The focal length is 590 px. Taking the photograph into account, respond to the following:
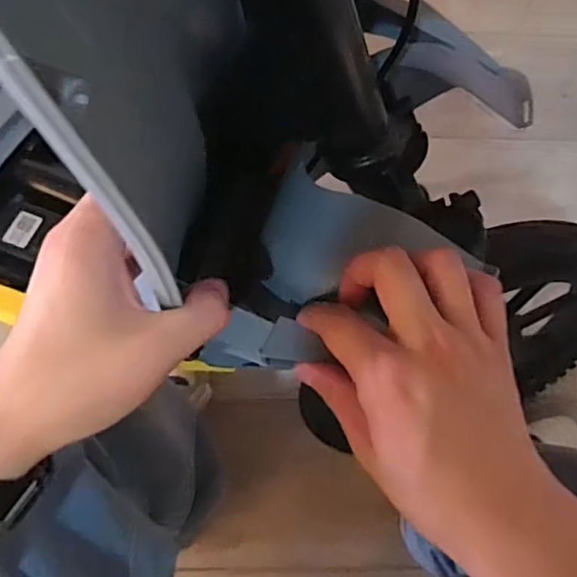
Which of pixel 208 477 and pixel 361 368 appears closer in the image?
pixel 361 368

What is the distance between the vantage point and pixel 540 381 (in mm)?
779

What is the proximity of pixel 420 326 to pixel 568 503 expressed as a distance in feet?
0.32

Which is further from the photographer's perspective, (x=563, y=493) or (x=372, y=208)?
(x=372, y=208)

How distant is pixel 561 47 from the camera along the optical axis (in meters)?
0.94

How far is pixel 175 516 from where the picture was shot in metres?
0.67

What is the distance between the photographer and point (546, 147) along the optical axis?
2.920 ft

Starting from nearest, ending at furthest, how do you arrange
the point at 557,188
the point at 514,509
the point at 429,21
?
the point at 514,509, the point at 429,21, the point at 557,188

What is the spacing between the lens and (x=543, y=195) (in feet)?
2.94

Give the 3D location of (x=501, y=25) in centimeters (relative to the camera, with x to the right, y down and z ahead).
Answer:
(37.6, -46.0, 92.7)

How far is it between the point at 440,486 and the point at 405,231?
0.13 meters

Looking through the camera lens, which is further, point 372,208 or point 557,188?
point 557,188

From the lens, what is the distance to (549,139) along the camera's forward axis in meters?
0.89

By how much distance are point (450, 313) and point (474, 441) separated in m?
0.06

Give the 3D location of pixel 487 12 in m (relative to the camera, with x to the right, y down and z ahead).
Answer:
(0.349, -0.480, 0.921)

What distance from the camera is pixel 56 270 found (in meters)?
0.27

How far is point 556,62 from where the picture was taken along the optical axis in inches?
36.86

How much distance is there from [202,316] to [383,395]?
0.09 meters

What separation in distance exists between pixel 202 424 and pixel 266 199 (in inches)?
18.14

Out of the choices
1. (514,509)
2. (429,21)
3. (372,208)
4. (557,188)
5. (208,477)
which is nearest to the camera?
(514,509)

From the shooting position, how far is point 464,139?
0.93 m

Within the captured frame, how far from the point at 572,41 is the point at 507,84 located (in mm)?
720

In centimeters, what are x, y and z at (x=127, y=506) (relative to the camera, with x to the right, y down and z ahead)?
(-10.3, 13.6, 43.9)
